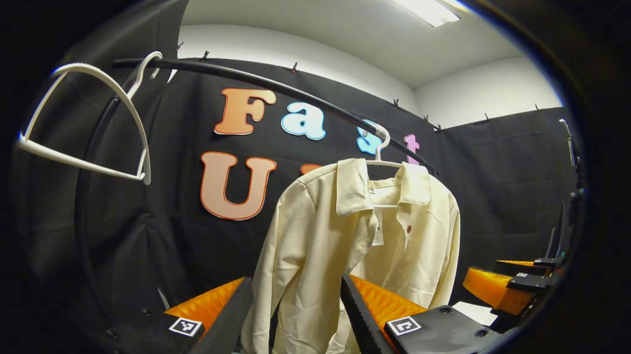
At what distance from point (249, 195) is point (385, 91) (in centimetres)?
214.9

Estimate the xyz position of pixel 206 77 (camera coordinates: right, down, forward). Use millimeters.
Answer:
(-557, -631, 771)

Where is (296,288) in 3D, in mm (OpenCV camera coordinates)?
(-36, 273, 347)

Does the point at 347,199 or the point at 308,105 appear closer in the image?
the point at 347,199

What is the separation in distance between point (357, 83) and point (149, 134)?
1935mm

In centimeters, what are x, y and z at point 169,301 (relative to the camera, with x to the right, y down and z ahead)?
(-68.4, 67.0, 51.2)

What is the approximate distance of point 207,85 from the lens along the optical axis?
0.771 m

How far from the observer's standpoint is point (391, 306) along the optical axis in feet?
0.286

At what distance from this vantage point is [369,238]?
305 mm

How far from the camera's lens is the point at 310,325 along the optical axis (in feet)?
0.976

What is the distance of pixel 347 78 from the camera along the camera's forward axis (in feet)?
5.764

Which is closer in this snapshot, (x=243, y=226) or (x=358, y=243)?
(x=358, y=243)

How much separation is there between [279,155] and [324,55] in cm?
170.7

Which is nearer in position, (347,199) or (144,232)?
(347,199)

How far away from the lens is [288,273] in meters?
0.344

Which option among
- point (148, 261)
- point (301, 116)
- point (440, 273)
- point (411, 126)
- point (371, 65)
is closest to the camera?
point (440, 273)

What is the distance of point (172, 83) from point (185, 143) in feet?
1.488

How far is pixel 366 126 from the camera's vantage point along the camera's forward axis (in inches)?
14.47

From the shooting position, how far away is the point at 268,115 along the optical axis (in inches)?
33.81

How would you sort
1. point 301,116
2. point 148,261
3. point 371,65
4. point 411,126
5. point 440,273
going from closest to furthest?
point 440,273 → point 148,261 → point 301,116 → point 411,126 → point 371,65

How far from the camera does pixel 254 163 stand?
776 mm

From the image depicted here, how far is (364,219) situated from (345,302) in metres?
0.219

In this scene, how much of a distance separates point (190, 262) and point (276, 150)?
0.701m
